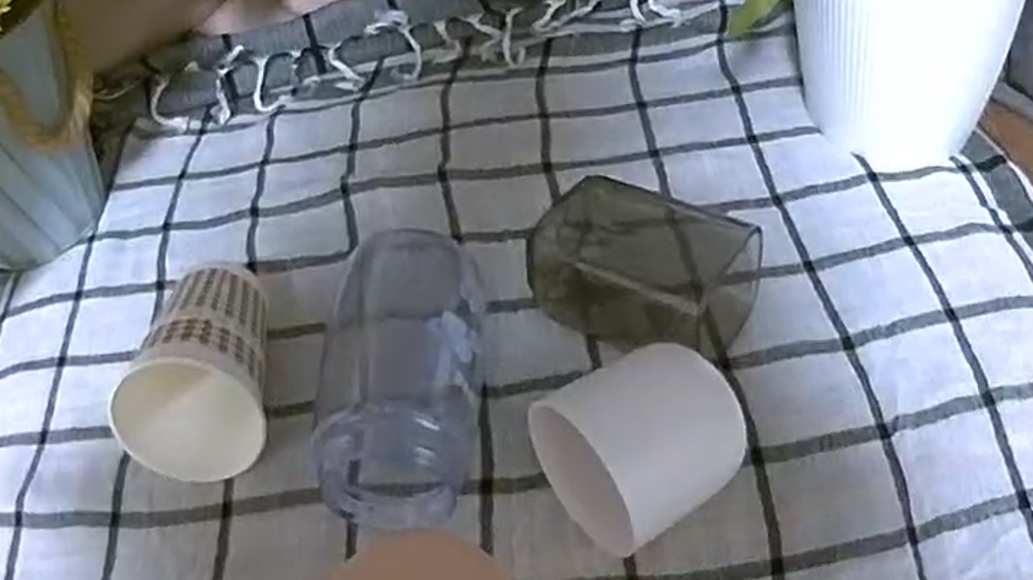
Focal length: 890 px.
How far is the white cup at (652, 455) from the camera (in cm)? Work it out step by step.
Actual span ≈ 6.3 cm
Edges: (600, 368), (688, 514)
Span in the image = √((688 − 600)² + (514 − 368)²) = 170 px
Depth = focal length × actual span / span in the image = 890 × 6.3 / 170 = 33.0 cm
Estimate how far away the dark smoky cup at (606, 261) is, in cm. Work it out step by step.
Actual span ≈ 10.9 cm
Edges: (527, 235), (751, 310)
Span in the image = √((751 − 527)² + (310 − 235)²) = 236 px
Depth = focal length × actual span / span in the image = 890 × 10.9 / 236 = 41.1 cm
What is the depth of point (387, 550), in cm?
24.6
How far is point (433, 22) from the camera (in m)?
0.57
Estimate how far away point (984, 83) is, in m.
0.44
